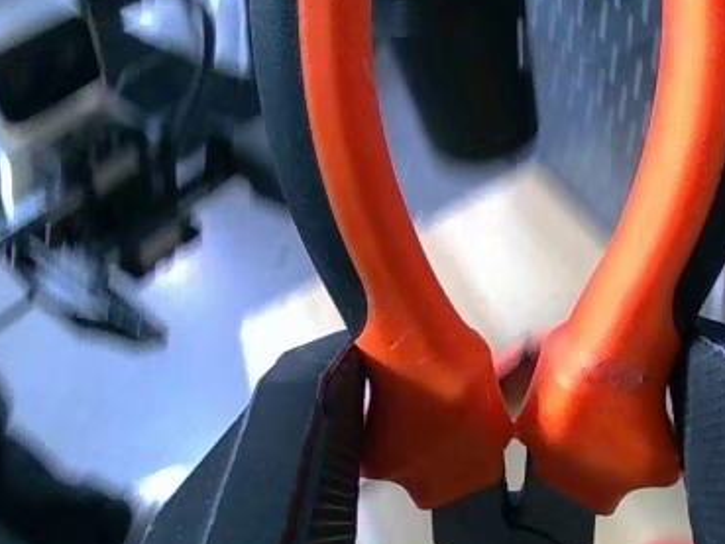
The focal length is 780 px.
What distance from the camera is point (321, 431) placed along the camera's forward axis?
0.241 feet

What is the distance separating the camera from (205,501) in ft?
0.222

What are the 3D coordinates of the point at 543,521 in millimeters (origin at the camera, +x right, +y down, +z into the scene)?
(24, 33, 99)

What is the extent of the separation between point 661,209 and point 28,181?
0.289 m

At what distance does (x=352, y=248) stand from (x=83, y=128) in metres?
0.259

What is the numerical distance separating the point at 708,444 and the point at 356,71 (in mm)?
53

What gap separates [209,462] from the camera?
2.82 inches

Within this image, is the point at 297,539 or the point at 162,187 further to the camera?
the point at 162,187

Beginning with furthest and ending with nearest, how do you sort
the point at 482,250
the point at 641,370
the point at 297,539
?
the point at 482,250
the point at 641,370
the point at 297,539

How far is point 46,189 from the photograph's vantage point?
0.319 m

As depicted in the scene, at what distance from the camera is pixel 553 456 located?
91 mm

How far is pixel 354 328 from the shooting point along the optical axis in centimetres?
8.9

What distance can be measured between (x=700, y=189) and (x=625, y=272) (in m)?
0.012

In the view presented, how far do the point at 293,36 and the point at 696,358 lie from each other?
0.177ft

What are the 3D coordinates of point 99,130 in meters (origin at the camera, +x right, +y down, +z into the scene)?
(-0.102, -0.056, 0.317)

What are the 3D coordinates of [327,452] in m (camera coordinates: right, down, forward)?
(-0.003, 0.017, 0.073)

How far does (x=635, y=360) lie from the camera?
84 millimetres

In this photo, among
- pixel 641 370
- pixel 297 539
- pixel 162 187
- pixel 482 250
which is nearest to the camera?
pixel 297 539

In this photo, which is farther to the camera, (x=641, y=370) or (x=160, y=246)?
(x=160, y=246)

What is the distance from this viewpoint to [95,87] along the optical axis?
12.40 inches

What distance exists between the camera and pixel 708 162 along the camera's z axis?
7.6cm

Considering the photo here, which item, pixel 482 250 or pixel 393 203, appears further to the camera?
pixel 482 250
